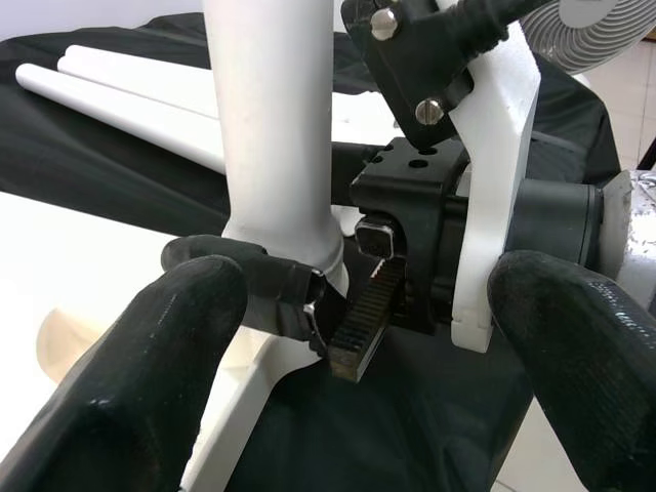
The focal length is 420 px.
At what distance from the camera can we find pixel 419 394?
0.592 ft

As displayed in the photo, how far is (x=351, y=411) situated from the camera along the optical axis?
17.3 centimetres

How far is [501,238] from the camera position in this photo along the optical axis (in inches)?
4.14

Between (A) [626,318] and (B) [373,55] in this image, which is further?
(B) [373,55]

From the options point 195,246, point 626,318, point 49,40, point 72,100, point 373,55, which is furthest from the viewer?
point 49,40

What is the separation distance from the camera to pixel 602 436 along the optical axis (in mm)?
63

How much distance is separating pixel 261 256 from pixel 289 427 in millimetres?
81

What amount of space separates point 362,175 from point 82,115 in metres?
0.343

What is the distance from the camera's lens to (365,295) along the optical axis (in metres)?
0.130

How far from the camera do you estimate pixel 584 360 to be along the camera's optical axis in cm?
6.7

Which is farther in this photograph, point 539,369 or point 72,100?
point 72,100

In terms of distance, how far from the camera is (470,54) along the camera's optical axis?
82 mm

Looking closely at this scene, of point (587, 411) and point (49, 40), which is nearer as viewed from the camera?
point (587, 411)

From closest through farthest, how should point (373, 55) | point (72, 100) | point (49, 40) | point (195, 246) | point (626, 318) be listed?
point (626, 318), point (373, 55), point (195, 246), point (72, 100), point (49, 40)

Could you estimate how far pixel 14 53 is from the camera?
1.508ft

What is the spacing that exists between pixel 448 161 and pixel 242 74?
0.067 m

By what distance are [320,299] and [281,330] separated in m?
0.016

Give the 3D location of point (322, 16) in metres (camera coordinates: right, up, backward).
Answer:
(-0.003, 0.065, -0.116)

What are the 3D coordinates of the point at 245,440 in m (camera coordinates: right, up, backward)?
(-0.034, -0.075, -0.158)

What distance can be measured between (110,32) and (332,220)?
22.70 inches

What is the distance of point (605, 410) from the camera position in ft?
0.203

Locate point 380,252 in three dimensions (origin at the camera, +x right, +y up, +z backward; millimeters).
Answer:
(15, -2, -129)

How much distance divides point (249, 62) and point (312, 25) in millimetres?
21
